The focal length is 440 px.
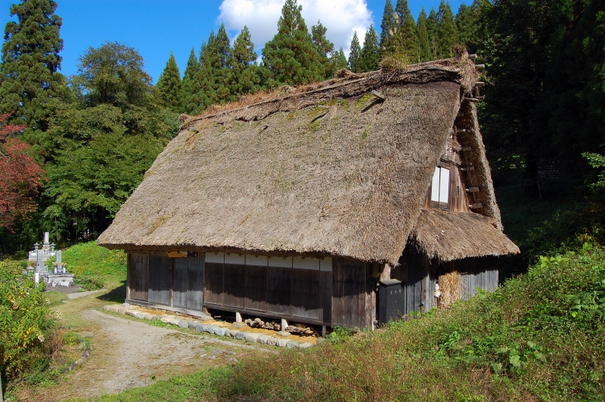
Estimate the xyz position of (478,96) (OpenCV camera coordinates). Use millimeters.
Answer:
(4814, -2868, 12070)

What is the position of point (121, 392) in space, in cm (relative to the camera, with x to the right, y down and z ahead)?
(-300, 318, 731)

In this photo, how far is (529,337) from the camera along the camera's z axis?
19.9 ft

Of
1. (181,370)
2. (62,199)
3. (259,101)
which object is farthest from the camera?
(62,199)

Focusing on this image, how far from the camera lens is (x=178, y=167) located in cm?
1647

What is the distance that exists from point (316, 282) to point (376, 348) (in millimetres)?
4089

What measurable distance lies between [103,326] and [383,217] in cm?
895

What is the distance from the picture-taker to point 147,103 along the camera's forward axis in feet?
108

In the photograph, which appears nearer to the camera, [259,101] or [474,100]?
[474,100]

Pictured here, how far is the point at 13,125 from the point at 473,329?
31.0 meters

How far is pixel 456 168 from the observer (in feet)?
43.1

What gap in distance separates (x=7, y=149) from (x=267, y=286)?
19954mm

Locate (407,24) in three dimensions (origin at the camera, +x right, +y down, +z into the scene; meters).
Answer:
(10.03, -16.91, 42.22)

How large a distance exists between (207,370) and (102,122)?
25426mm

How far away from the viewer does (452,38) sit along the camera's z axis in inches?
1511

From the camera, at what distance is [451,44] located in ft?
122

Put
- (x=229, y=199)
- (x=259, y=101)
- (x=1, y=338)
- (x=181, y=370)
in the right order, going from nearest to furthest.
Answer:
(x=1, y=338), (x=181, y=370), (x=229, y=199), (x=259, y=101)

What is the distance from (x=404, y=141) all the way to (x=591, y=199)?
7430 mm

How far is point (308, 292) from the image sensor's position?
10688 mm

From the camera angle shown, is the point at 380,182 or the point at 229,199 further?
the point at 229,199

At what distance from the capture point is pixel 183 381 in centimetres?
744

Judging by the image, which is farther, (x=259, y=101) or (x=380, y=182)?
(x=259, y=101)

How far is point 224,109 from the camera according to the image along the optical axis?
58.5ft
